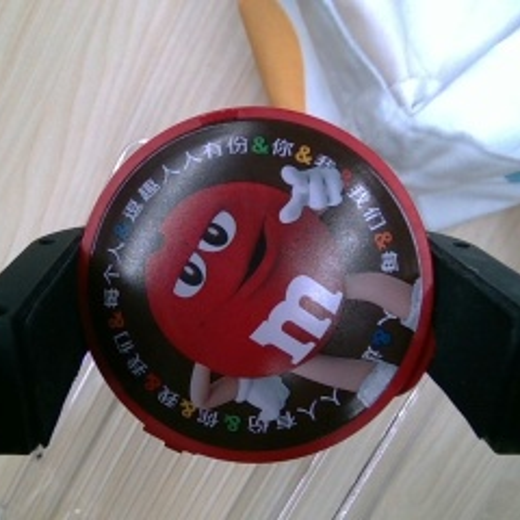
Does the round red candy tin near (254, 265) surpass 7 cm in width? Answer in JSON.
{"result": false}

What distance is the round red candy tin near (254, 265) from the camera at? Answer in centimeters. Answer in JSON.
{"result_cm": 7.6}

